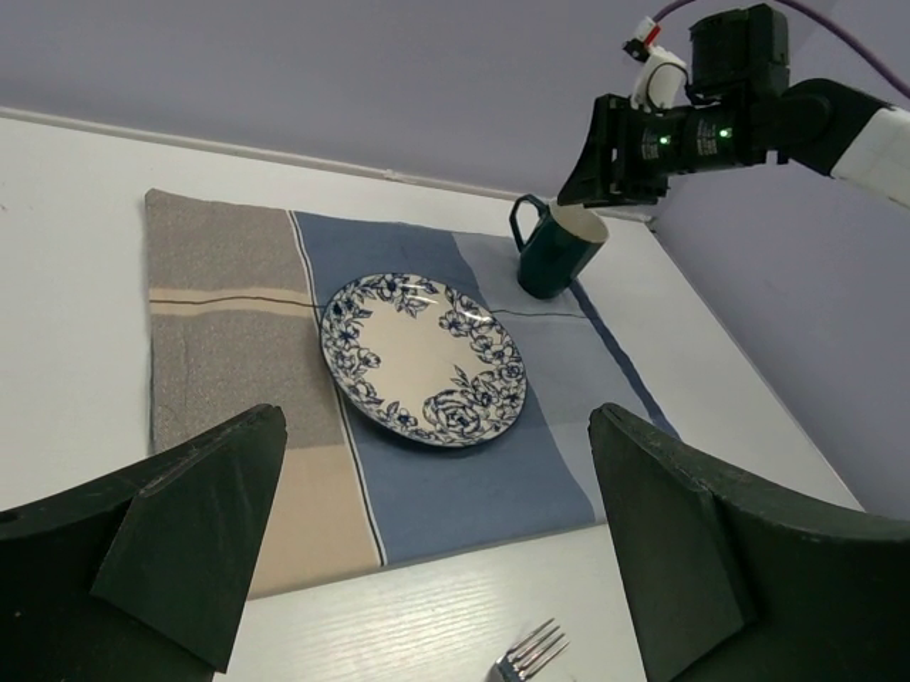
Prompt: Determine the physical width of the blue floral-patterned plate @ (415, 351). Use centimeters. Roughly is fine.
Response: approx. 21 cm

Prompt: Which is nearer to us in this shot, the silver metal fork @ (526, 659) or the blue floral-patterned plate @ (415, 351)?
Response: the silver metal fork

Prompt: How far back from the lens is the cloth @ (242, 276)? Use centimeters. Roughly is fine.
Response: approx. 53 cm

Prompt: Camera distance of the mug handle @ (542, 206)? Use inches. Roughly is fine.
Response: approx. 27 in

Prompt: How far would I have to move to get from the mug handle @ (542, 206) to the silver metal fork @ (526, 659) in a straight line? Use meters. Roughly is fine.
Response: approx. 0.49 m

